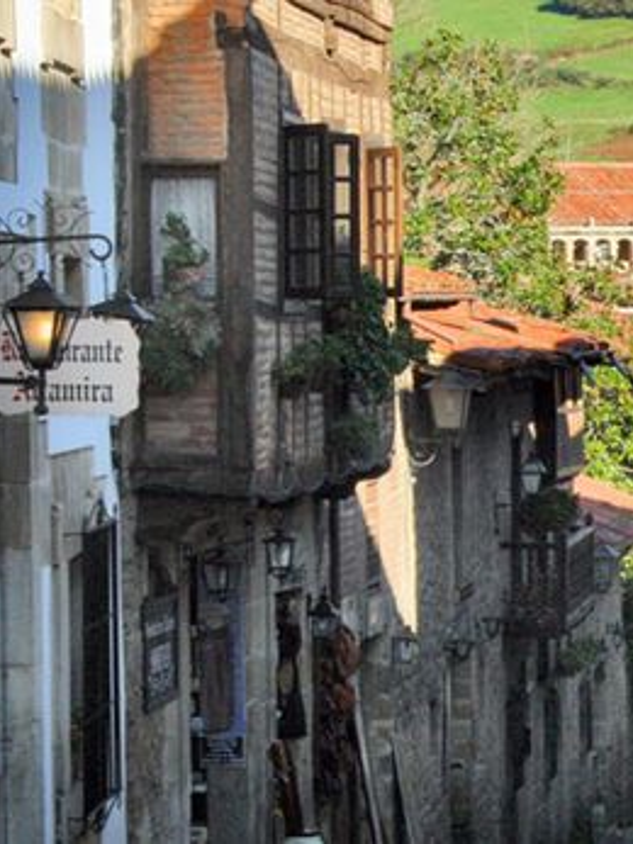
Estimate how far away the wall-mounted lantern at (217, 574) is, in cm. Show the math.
Edge pixels: (218, 547), (215, 600)
Actual size: about 34.7 cm
Apparent size = sqrt((218 - 215)^2 + (600 - 547)^2) = 53 px
Focal length: about 3230 px
Depth = focal length * actual size / apparent size = 3230 * 34.7 / 53 = 2114.7 cm
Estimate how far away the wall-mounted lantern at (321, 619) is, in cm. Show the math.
Edge pixels: (320, 594), (326, 638)
Actual size: about 33.9 cm
Apparent size = sqrt((326 - 320)^2 + (638 - 594)^2) = 44 px
Depth = focal length * actual size / apparent size = 3230 * 33.9 / 44 = 2488.6 cm
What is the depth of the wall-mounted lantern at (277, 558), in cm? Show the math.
Edge pixels: (281, 529), (277, 579)
Actual size: about 35.7 cm
Apparent size = sqrt((281 - 277)^2 + (579 - 529)^2) = 50 px
Depth = focal length * actual size / apparent size = 3230 * 35.7 / 50 = 2306.2 cm
